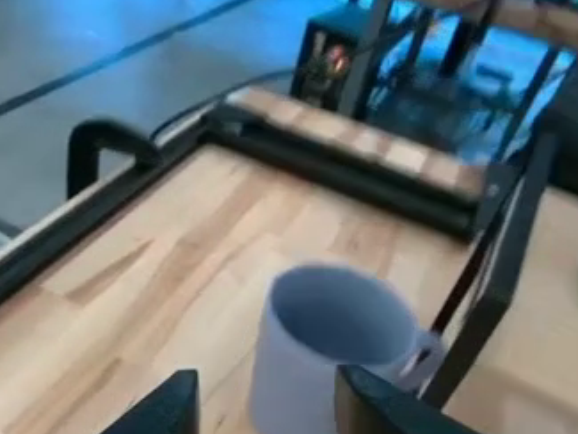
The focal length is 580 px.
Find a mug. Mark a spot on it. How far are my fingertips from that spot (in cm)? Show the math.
Where the fingertips would meet: at (265, 393), depth ≈ 11.0 cm
Mug: at (338, 321), depth ≈ 36.9 cm
Ahead = object depth - fingertip depth = 36.9 - 11.0 = 25.9 cm
Right of the fingertips ≈ 7.1 cm
Down from the fingertips ≈ -0.1 cm
Total distance = sqrt(ahead^2 + right^2 + down^2) = sqrt(25.9^2 + 7.1^2 + (-0.1)^2) = 26.9 cm
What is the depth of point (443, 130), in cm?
242.9
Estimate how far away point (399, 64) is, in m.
2.800
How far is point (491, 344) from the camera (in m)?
0.251
